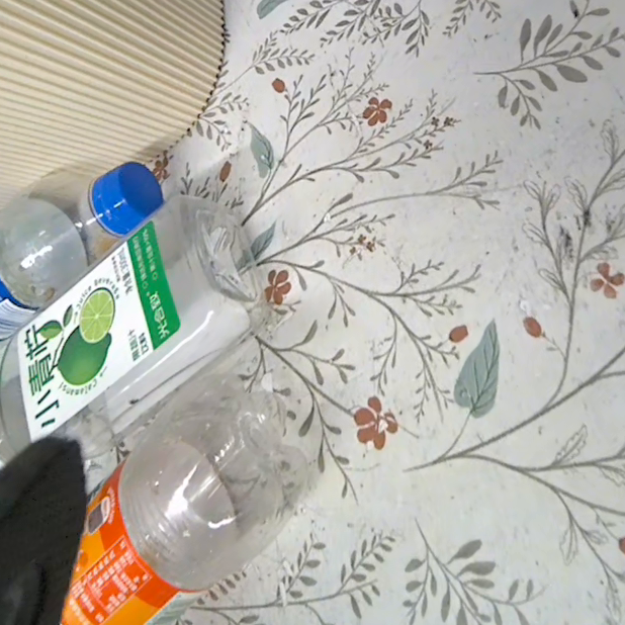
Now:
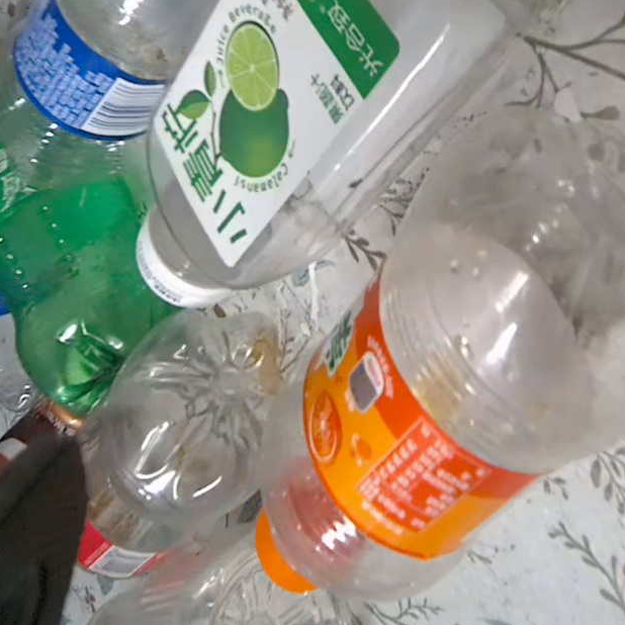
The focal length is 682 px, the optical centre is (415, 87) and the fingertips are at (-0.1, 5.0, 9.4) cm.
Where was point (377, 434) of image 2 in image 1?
[94, 548]
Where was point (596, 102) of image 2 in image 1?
[281, 384]
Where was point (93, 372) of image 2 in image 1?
out of view
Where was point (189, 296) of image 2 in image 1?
out of view
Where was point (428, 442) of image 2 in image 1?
[122, 552]
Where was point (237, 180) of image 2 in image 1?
[61, 384]
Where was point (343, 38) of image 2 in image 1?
[153, 313]
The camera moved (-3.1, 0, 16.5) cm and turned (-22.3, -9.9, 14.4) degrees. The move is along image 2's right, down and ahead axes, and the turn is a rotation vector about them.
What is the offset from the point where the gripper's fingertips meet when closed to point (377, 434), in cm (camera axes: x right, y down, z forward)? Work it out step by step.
In image 1: (94, 548)
Lens distortion: small, but non-square pixels can throw off triangulation
Depth ≈ 14.1 cm
Right of the camera ≈ -0.8 cm
Down from the camera ≈ 6.7 cm
Offset = (right, down, depth) - fingertips = (-0.8, 6.7, 14.1) - (-0.1, 5.0, 9.4) = (-0.7, 1.7, 4.7) cm
If I closed now, would that point be between the fingertips? no
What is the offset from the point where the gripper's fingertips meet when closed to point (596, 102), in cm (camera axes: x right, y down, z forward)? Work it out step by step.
In image 1: (281, 384)
Lens distortion: small
With the camera's turn undone = (281, 384) rotated by (22.3, 9.9, -14.4) degrees = (446, 109)
Disparity in x = 446 - 596 = -150 px
Pixels from centre = 446 - 415 = 31 px
Depth = (focal length · move right - pixels from centre · move ahead) / disparity = (682 · (-3.1) - 31 · 16.5) / (-150) = (-2114.2 - 511.5) / (-150) = -2625.7 / (-150) = 17.5 cm
Right of the camera = (x - centre x) · depth / focal length = (596 - 415) · 17.5 / 682 = 4.6 cm
Down from the camera = (y - centre y) · depth / focal length = (102 - 87) · 17.5 / 682 = 0.4 cm
Offset = (right, down, depth) - fingertips = (4.6, 0.4, 17.5) - (-0.1, 5.0, 9.4) = (4.7, -4.6, 8.1) cm
If I closed now, would that point be between the fingertips? no
